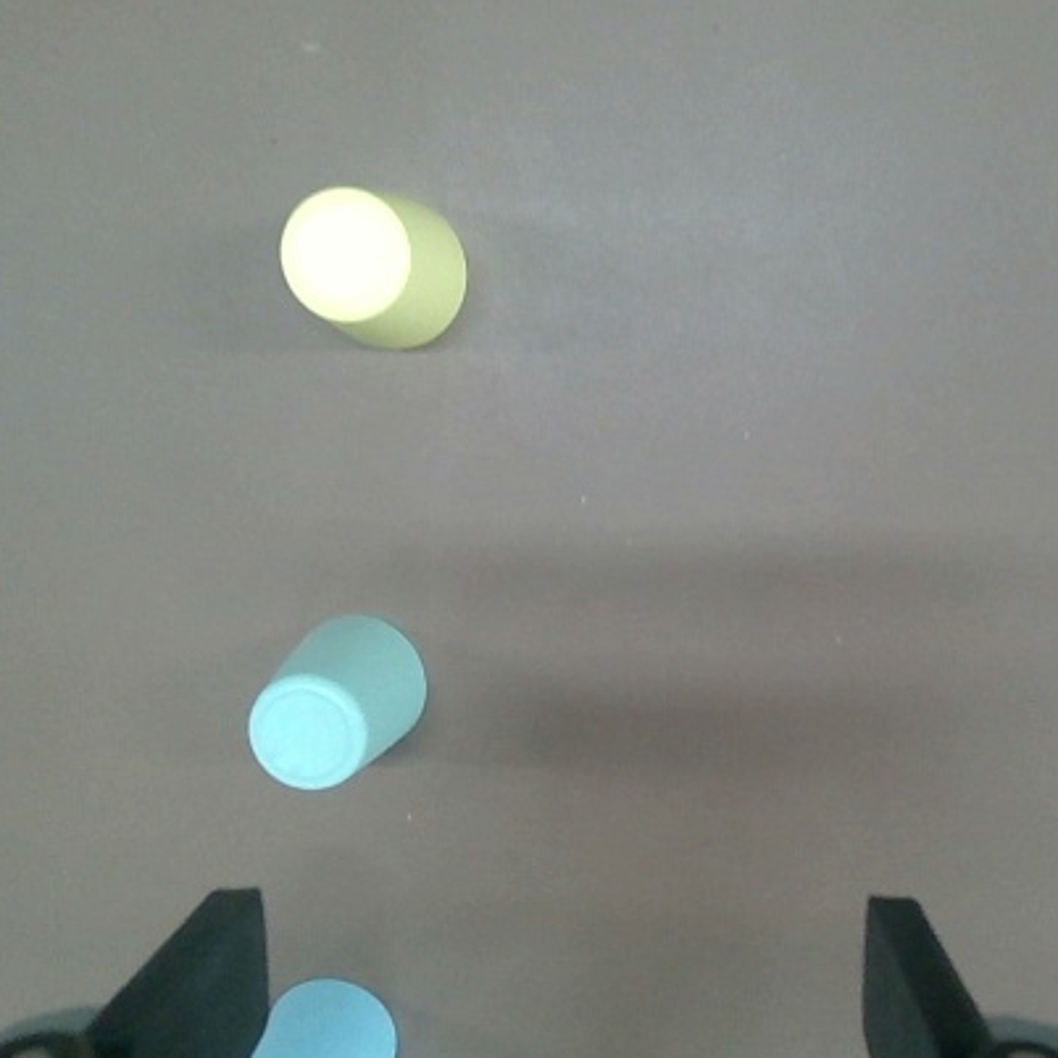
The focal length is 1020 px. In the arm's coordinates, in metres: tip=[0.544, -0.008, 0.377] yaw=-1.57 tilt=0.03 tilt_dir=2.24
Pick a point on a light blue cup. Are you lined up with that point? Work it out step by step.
Light blue cup: at (348, 690)
Going straight down, the gripper lands at: (634, 564)
Gap right in the picture ≈ -0.131 m
Gap up in the picture ≈ -0.047 m
Picture right, in the arm's axes = (cos(yaw), sin(yaw)) = (cos(-1.57), sin(-1.57)) = (0.001, -1.000)
Picture up, in the arm's axes = (-sin(yaw), cos(yaw)) = (1.000, 0.001)
Move = gap right × picture right + gap up × picture up = -0.131 × (0.001, -1.000) + (-0.047) × (1.000, 0.001) = (-0.047, 0.131) m
Target = tip + move = (0.544, -0.008) + (-0.047, 0.131) = (0.497, 0.123) m
Distance to move = √((-0.047)² + 0.131²) = 0.139 m
Lined up (within 0.02 m)? 0.139 ≥ 0.02, so no
